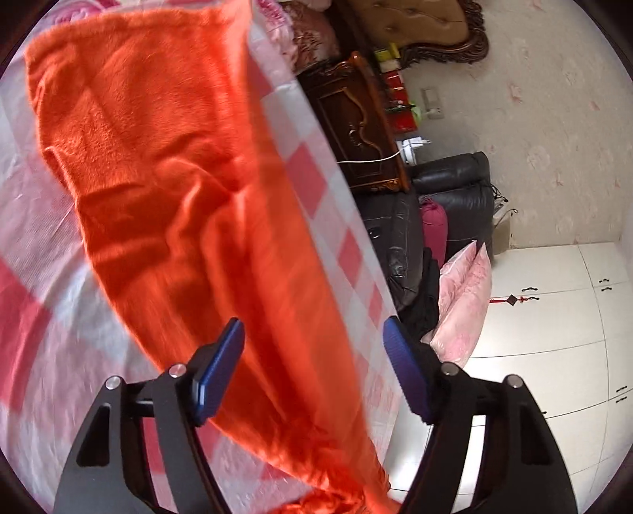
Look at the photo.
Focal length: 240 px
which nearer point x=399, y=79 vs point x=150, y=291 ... Point x=150, y=291
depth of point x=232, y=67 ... 13 cm
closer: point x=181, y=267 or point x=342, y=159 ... Point x=181, y=267
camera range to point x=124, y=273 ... 9 cm
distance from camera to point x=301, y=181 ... 23 cm
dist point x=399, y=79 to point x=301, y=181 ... 96 cm
